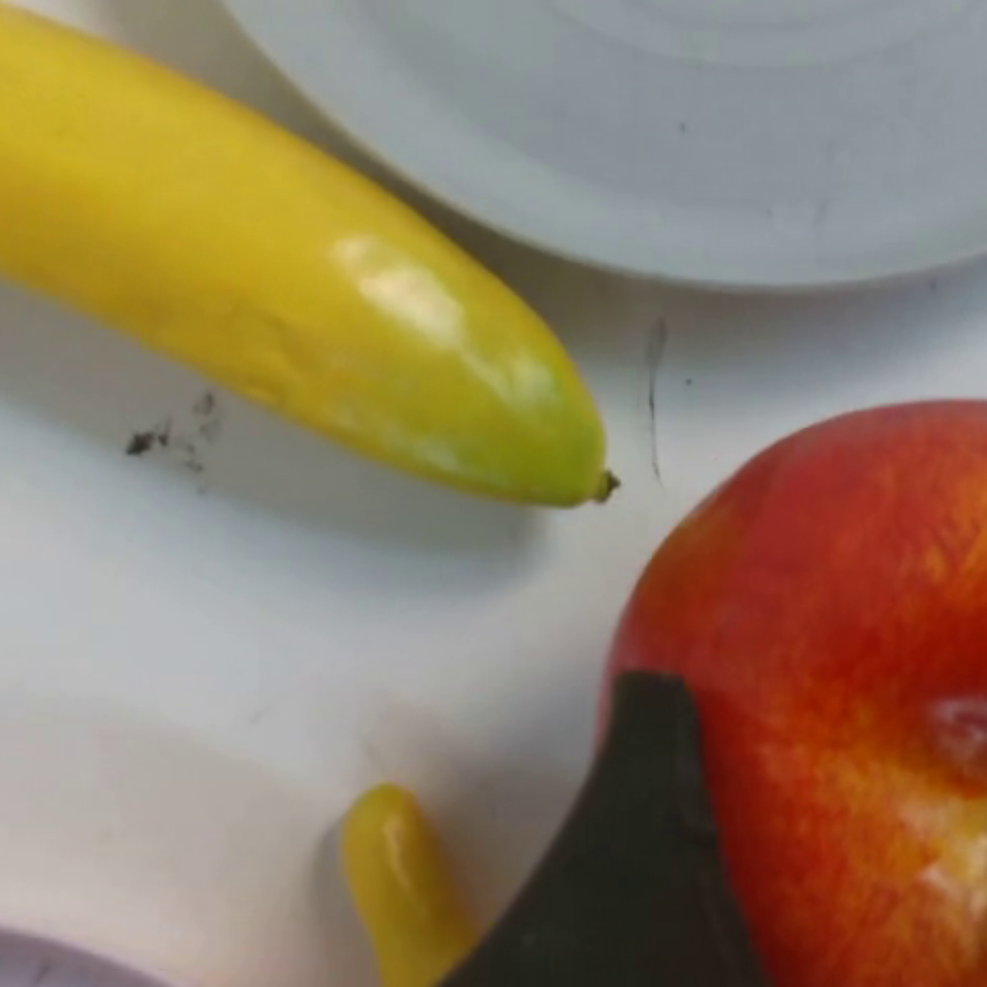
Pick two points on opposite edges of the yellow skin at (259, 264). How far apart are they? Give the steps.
Physical span ≈ 3.4 cm
Opposite edges: (208, 373), (314, 148)
Apparent span = √((314 − 208)² + (373 − 148)²) = 249 px
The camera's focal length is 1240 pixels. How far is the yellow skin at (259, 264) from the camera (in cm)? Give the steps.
Distance = focal length × physical span / apparent span = 1240 × 3.4 / 249 = 16.9 cm
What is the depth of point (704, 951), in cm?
6.7
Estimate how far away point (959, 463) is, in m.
0.116
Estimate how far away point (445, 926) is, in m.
0.182
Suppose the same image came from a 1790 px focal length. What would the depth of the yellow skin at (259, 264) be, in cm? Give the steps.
Distance = focal length × physical span / apparent span = 1790 × 3.4 / 249 = 24.4 cm
